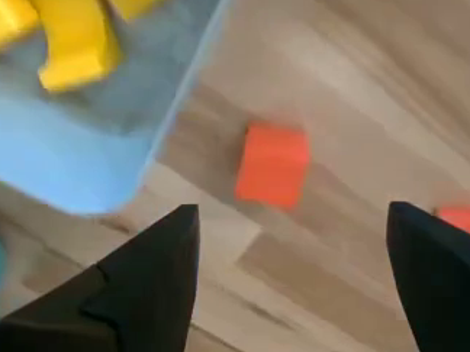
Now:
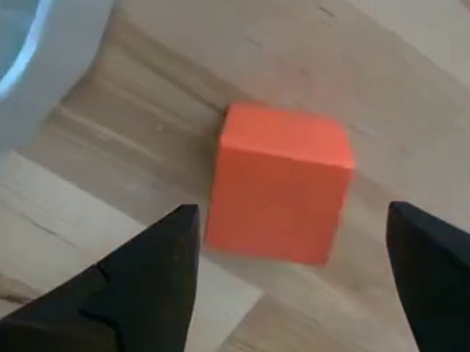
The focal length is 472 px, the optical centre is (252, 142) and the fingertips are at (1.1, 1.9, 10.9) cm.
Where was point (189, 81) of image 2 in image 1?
[230, 115]
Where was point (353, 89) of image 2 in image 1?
[313, 118]
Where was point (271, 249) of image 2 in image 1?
[267, 203]
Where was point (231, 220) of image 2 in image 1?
[249, 184]
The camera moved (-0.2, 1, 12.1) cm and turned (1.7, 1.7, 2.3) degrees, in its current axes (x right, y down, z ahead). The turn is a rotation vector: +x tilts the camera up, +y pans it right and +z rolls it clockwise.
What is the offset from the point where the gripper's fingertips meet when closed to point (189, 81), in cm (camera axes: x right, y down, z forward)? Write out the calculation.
Same point in image 1: (230, 115)
Lens distortion: small
With the camera's turn undone = (230, 115) rotated by (-1.7, -1.7, -2.3) degrees = (215, 130)
Shift in y = 130 - 81 = 49 px
Pixels from centre = 130 - 142 = -12 px
Depth = (focal length × move down - pixels from centre × move ahead) / shift = (472 × 1 - (-12) × 12.1) / 49 = (472 - (-145.2)) / 49 = 617.2 / 49 = 12.6 cm
Right of the camera = (x - centre x) × depth / focal length = (189 - 252) × 12.6 / 472 = -1.7 cm
Down from the camera = (y - centre y) × depth / focal length = (81 - 142) × 12.6 / 472 = -1.6 cm
From the fingertips = (right, down, depth) - fingertips = (-1.7, -1.6, 12.6) - (1.1, 1.9, 10.9) = (-2.8, -3.5, 1.7) cm
Between the fingers? no
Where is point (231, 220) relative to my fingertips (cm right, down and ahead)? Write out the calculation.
Same point in image 1: (249, 184)
Lens distortion: small, but the parallax is too slight for a reliable depth
Depth by eye ≈ 11.2 cm
Right of the camera = (x - centre x) × depth / focal length = (231 - 252) × 11.2 / 472 = -0.5 cm
Down from the camera = (y - centre y) × depth / focal length = (220 - 142) × 11.2 / 472 = 1.9 cm
From the fingertips = (right, down, depth) - fingertips = (-0.5, 1.9, 11.2) - (1.1, 1.9, 10.9) = (-1.6, 0.0, 0.3) cm
Between the fingers? yes
